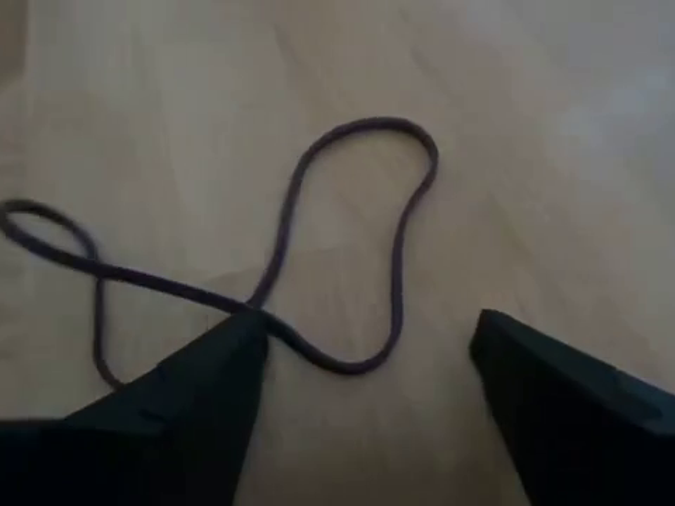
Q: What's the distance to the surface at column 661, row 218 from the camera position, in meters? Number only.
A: 0.114
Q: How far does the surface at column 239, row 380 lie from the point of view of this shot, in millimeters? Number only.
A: 84
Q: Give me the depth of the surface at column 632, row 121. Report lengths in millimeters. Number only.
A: 126
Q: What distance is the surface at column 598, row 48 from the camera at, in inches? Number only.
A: 5.4
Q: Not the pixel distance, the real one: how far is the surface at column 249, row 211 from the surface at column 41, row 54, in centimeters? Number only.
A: 7.9
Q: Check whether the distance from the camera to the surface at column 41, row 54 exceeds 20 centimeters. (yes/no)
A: no
